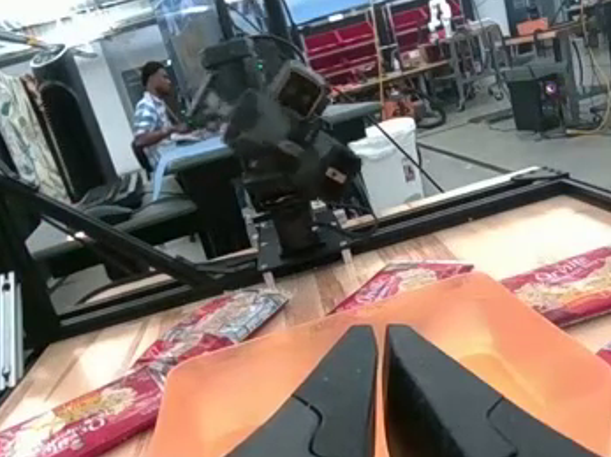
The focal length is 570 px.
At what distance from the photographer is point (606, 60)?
5032 millimetres

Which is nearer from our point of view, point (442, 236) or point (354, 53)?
point (442, 236)

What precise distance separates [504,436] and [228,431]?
0.399 m

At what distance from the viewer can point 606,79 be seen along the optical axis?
500.4 cm

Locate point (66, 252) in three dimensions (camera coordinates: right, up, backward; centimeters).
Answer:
(-43.2, -4.4, -105.5)

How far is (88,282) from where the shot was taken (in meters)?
1.034

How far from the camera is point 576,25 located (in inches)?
192.17

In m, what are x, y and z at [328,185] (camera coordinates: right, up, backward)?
(0.025, 0.045, -0.620)

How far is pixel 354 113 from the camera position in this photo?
1256 mm

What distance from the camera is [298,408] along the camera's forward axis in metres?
0.072

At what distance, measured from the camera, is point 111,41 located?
441.0 cm

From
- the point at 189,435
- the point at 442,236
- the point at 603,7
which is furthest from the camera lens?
the point at 603,7

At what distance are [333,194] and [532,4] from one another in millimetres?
5264

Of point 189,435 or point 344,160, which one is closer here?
point 189,435

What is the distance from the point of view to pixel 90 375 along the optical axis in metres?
0.646

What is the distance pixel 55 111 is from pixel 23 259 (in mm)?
1301

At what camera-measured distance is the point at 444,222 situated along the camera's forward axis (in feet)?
2.555

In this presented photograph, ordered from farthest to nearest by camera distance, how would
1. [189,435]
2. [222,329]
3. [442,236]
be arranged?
[442,236], [222,329], [189,435]

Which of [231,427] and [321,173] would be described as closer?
[231,427]

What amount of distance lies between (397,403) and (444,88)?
18.881 feet

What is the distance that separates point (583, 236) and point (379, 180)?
3.087 meters

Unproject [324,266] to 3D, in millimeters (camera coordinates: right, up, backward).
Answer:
(26, -51, -761)

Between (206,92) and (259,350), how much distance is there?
0.925 feet
